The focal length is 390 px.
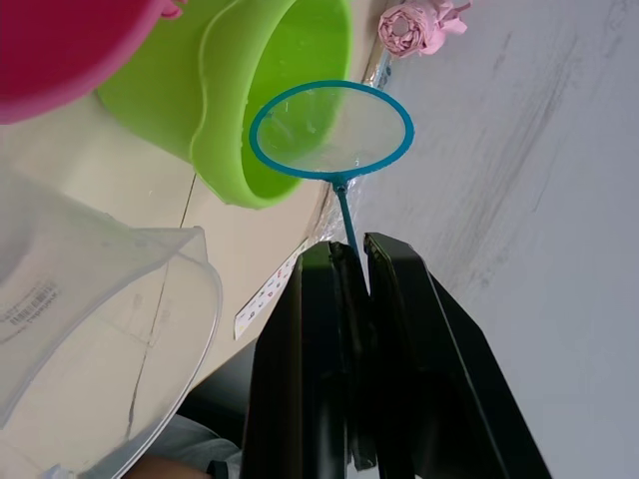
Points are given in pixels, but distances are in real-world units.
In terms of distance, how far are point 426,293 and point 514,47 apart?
650mm

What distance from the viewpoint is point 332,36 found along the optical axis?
0.221m

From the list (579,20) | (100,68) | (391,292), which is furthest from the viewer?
(579,20)

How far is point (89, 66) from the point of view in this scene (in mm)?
109

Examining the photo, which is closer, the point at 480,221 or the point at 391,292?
the point at 391,292

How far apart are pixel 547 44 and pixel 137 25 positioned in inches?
25.03

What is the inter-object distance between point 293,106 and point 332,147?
0.091 feet

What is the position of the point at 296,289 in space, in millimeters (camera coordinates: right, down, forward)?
(-4, 10, 71)

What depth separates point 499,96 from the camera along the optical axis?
600 millimetres

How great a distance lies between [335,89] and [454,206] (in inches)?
20.14

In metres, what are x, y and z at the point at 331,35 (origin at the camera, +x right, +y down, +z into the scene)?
(0.007, -0.113, 0.220)

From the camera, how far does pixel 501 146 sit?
24.20 inches

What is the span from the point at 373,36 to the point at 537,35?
0.257 metres

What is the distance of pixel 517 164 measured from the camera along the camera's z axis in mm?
611

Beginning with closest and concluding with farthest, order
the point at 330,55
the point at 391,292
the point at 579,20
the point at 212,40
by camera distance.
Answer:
1. the point at 391,292
2. the point at 212,40
3. the point at 330,55
4. the point at 579,20

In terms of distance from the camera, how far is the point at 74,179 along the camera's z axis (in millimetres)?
224

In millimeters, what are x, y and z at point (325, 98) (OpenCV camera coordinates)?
(4, -68, 195)

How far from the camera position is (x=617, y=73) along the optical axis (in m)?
0.543

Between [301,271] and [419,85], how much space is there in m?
0.635

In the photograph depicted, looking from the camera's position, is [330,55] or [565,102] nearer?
[330,55]

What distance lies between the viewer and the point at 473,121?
620mm

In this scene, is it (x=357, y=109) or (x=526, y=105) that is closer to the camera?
(x=357, y=109)

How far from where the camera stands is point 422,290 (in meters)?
0.067
